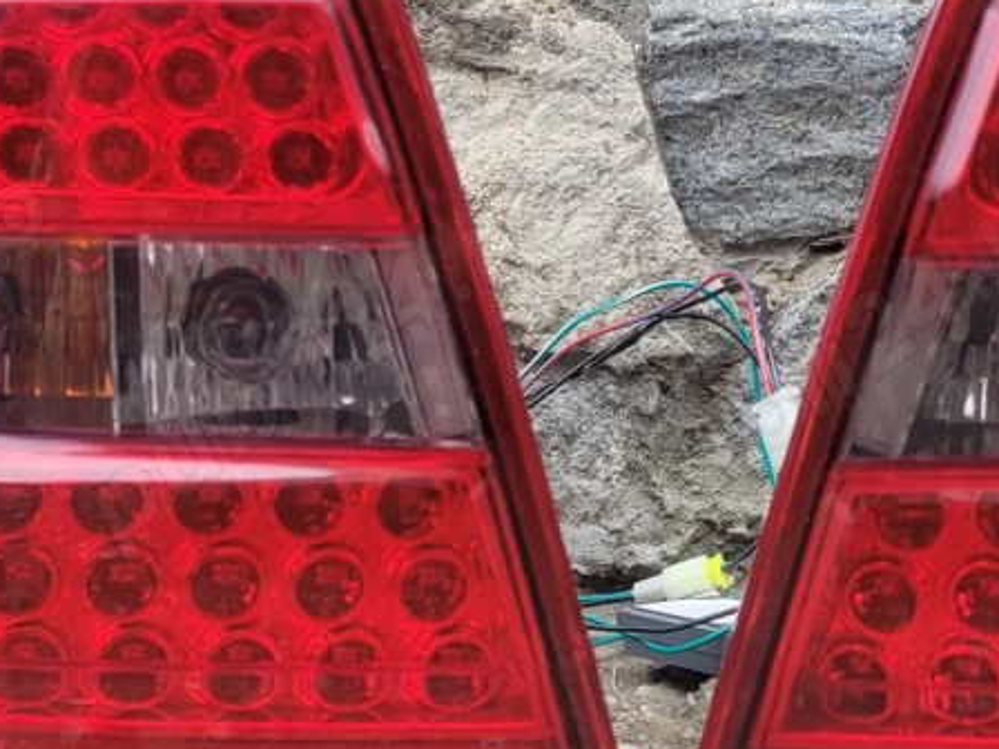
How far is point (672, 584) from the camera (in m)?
0.754
